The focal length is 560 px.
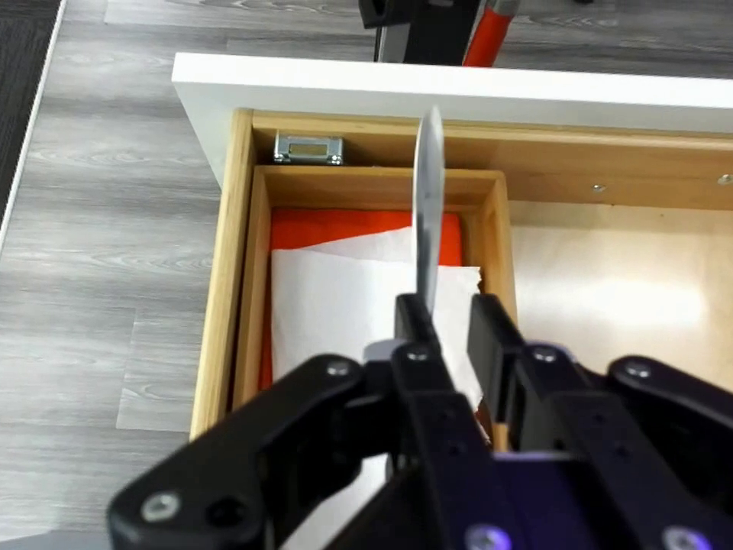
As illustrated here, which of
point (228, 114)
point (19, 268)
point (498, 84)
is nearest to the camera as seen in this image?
point (498, 84)

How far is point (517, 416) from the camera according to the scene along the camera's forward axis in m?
0.14

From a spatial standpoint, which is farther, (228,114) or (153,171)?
(153,171)

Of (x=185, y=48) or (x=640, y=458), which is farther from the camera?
(x=185, y=48)

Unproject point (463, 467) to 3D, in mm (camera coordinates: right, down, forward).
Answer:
(15, 29, 84)

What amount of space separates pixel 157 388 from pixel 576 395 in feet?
3.45

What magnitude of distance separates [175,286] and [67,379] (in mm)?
263

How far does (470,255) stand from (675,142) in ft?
0.45

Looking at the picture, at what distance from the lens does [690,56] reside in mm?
1284

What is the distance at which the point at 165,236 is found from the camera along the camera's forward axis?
1.14m

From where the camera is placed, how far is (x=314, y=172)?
1.106 feet

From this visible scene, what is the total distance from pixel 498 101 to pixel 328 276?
5.73 inches

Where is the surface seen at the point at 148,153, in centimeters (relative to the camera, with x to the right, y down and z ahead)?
(-47.3, -26.3, 120.1)

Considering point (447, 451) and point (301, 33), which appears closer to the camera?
point (447, 451)

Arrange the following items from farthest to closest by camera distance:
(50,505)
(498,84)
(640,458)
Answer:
(50,505) > (498,84) > (640,458)

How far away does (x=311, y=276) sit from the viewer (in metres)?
0.36

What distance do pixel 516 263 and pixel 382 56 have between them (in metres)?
0.17

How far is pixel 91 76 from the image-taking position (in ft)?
4.14

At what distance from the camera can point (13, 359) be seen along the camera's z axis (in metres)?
1.05

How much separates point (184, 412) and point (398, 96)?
87.6cm

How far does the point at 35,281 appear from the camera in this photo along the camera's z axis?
1.10m

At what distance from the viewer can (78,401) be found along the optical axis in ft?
3.39

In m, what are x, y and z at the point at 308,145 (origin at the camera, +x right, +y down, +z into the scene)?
(-0.035, -0.078, 0.335)
